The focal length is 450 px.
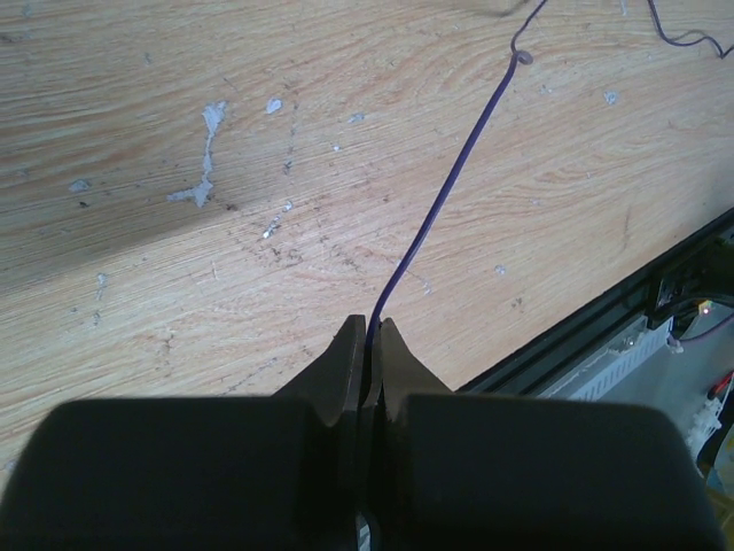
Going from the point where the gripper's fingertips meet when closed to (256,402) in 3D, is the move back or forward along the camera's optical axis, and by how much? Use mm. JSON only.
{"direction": "back", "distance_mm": 115}

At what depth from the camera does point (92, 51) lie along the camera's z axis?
0.456 ft

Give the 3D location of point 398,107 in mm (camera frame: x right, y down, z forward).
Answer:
(14, -79, 209)

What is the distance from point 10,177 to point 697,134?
484mm

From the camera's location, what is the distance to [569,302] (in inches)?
14.29

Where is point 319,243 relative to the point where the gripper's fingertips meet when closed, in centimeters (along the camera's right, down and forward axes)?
(-1.6, -3.3, 6.1)

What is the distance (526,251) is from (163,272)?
23.1 cm

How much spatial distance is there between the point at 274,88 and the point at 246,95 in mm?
12

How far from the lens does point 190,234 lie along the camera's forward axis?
175mm

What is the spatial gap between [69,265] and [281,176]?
0.278ft

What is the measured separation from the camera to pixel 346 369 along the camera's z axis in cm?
9.5

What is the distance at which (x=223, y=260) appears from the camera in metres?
0.186

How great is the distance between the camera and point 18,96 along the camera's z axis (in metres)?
0.133

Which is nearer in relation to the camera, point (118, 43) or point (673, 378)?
point (118, 43)

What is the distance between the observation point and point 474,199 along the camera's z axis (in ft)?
0.850

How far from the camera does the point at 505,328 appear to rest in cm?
32.3

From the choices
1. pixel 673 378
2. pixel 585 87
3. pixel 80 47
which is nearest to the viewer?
pixel 80 47

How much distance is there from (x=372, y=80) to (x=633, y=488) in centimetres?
19.6

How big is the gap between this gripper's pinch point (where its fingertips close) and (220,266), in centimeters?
7.0

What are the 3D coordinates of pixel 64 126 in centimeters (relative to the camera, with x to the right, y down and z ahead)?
(-9.6, -4.8, 14.1)

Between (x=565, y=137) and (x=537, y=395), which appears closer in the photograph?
(x=565, y=137)

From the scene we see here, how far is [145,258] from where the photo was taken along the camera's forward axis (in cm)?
16.9

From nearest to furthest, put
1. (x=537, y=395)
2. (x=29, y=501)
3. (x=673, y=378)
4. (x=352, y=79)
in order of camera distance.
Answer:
(x=29, y=501) → (x=352, y=79) → (x=537, y=395) → (x=673, y=378)

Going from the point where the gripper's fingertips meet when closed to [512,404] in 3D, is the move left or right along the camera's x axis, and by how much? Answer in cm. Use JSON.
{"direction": "right", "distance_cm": 1.7}

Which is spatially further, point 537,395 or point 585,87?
point 537,395

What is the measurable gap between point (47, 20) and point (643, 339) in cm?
52.7

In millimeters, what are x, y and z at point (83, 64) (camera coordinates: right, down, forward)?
(-89, -66, 139)
